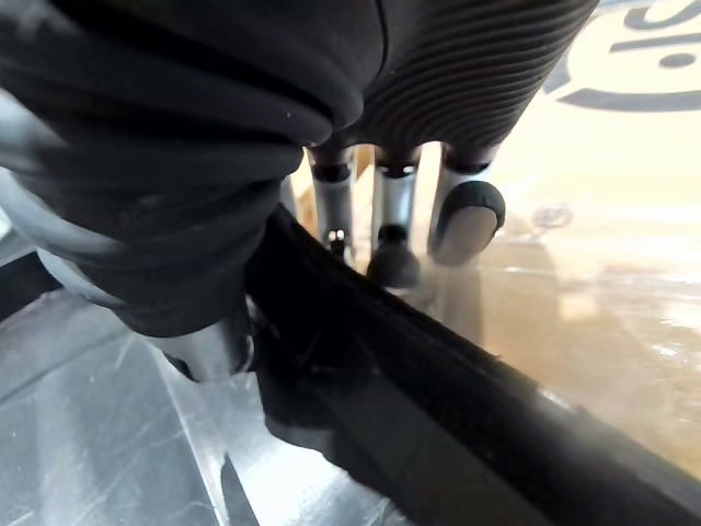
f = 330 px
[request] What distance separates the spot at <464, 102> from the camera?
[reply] approximately 6.2 cm
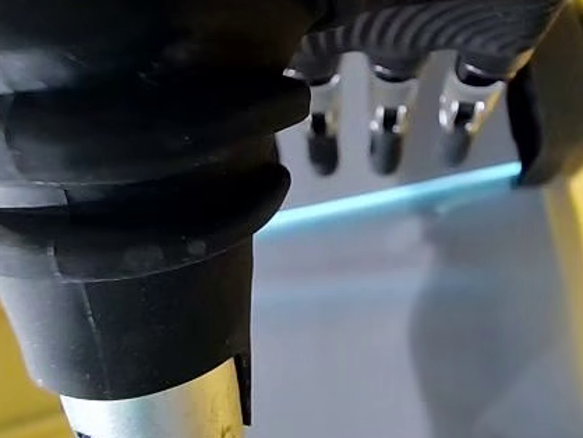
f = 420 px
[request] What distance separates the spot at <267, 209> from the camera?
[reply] approximately 6.3 cm
